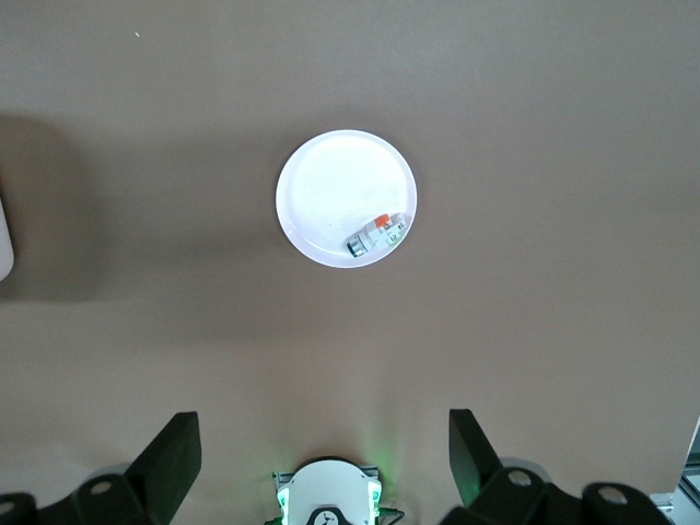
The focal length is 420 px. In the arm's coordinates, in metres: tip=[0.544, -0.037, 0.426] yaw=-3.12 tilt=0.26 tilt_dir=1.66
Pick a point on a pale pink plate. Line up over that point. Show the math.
Pale pink plate: at (327, 197)
Spot straight below the gripper: (334, 189)
Gap right in the picture ~ -0.009 m
Gap up in the picture ~ -0.010 m
Picture right, in the arm's axes = (cos(yaw), sin(yaw)) = (cos(-3.12), sin(-3.12)) = (-1.000, -0.022)
Picture up, in the arm's axes = (-sin(yaw), cos(yaw)) = (0.022, -1.000)
Move = gap right * picture right + gap up * picture up = -0.009 * (-1.000, -0.022) + (-0.010) * (0.022, -1.000) = (0.009, 0.010) m
New position = tip + move = (0.544, -0.037) + (0.009, 0.010) = (0.553, -0.027) m
Length of the move = sqrt(0.009**2 + 0.010**2) = 0.013 m
Lined up already (within 0.02 m)? 0.013 < 0.02, so yes
